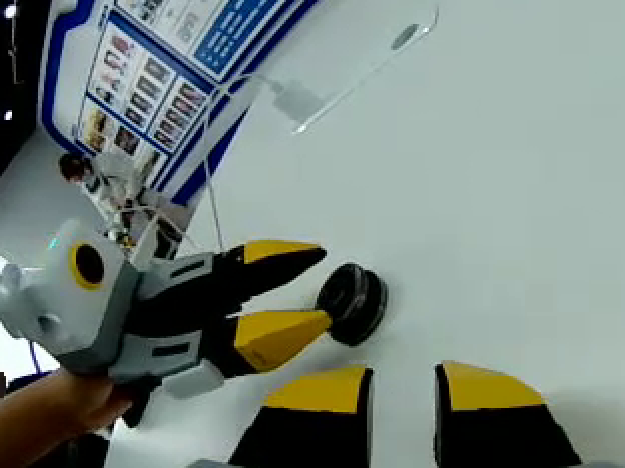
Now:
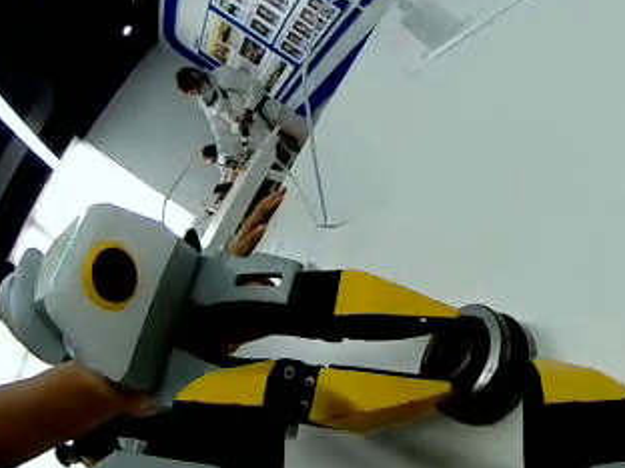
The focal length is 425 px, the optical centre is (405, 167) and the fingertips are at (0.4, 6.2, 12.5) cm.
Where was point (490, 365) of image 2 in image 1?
[355, 300]
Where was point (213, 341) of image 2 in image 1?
[155, 323]
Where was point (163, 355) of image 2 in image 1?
[120, 335]
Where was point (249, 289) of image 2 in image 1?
[182, 275]
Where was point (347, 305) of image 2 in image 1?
[252, 258]
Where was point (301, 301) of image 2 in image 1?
[220, 268]
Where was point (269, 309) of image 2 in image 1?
[201, 280]
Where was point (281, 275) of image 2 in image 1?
[203, 261]
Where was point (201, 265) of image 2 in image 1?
[142, 274]
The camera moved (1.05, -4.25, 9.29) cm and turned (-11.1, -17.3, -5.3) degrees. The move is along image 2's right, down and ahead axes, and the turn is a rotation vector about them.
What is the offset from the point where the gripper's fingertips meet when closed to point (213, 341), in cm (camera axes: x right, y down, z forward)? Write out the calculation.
Match in image 1: (155, 323)
Lens distortion: large, but it mostly cancels out here
Corrected for the turn = (155, 323) rotated by (11.1, 17.3, 5.3) degrees = (305, 208)
Parallax in y = 208 - 341 = -133 px
Pixels from centre = 208 - 167 = 41 px
Depth = (focal length * move down - pixels from centre * move ahead) / parallax = (425 * (-4.25) - 41 * 9.29) / (-133) = (-1806.25 - 380.89) / (-133) = -2187.14 / (-133) = 16.4 cm
Right of the camera ~ -8.5 cm
Down from the camera ~ 7.8 cm
Offset = (right, down, depth) - fingertips = (-8.5, 7.8, 16.4) - (0.4, 6.2, 12.5) = (-8.9, 1.6, 3.9) cm
Would the fingertips close on that exact spot? no
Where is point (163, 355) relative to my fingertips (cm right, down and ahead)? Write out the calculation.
Match in image 1: (120, 335)
Lens distortion: large, but it mostly cancels out here
Corrected for the turn = (120, 335) rotated by (11.1, 17.3, 5.3) degrees = (279, 213)
Parallax in y = 213 - 355 = -142 px
Pixels from centre = 213 - 167 = 46 px
Depth = (focal length * move down - pixels from centre * move ahead) / parallax = (425 * (-4.25) - 46 * 9.29) / (-142) = (-1806.25 - 427.34) / (-142) = -2233.59 / (-142) = 15.7 cm
Right of the camera ~ -11.0 cm
Down from the camera ~ 8.5 cm
Offset = (right, down, depth) - fingertips = (-11.0, 8.5, 15.7) - (0.4, 6.2, 12.5) = (-11.4, 2.3, 3.2) cm
Would the fingertips close on that exact spot? no
